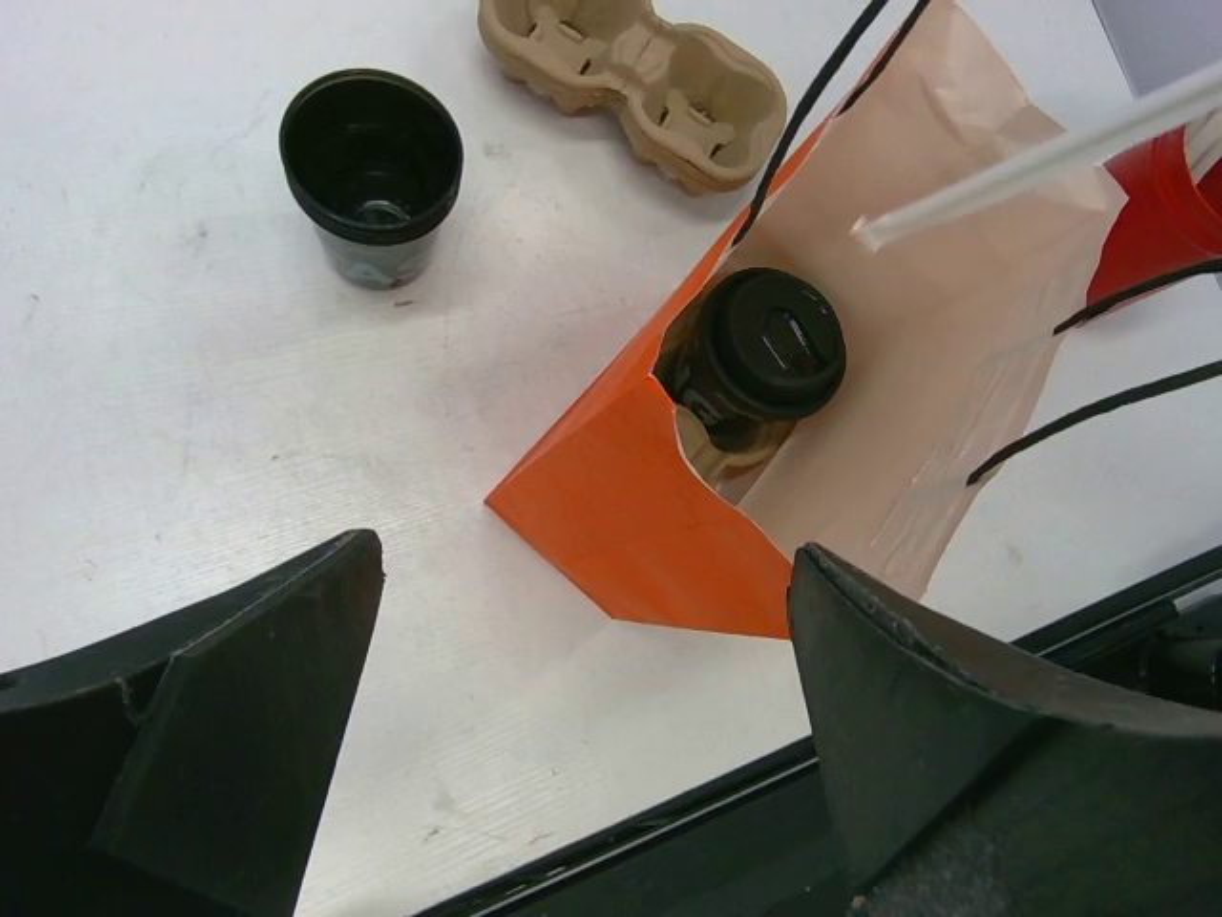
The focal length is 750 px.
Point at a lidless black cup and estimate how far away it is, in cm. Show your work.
Pixel: (371, 148)
Opposite edges: (305, 213), (455, 128)
Apparent size = sqrt((455 - 305)**2 + (213 - 128)**2) = 172 px
True size ~ 8.9 cm
Depth = focal length * true size / apparent size = 750 * 8.9 / 172 = 38.8 cm
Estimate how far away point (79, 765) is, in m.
0.067
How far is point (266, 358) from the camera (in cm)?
44.7
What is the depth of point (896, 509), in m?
0.289
